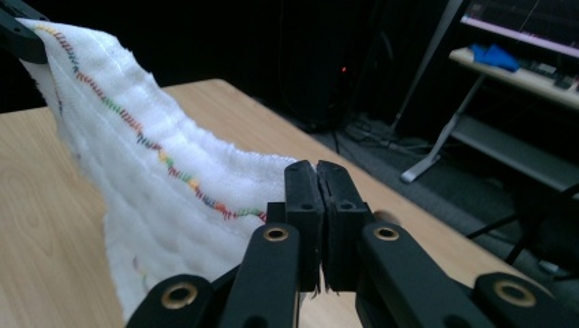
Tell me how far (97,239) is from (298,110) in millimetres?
1495

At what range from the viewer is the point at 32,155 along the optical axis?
0.428m

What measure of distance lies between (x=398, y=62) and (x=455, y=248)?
187.8 centimetres

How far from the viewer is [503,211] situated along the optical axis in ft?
5.781

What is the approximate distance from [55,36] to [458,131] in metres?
2.031

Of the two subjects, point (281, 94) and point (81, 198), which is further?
point (281, 94)

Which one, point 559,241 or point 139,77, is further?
point 559,241

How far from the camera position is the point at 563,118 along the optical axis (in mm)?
1585

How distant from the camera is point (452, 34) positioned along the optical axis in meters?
1.795

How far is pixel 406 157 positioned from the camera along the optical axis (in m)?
2.016

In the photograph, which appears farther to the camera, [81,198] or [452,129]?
[452,129]

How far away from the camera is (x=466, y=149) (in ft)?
6.573

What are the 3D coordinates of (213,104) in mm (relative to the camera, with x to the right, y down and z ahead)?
(-168, -132, 661)

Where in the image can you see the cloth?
[137,170]

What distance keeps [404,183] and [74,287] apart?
172.7cm

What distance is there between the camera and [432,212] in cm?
160.8

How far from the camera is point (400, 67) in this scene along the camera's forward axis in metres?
2.075

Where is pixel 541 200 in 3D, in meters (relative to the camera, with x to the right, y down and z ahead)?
(0.875, 0.127, 1.021)
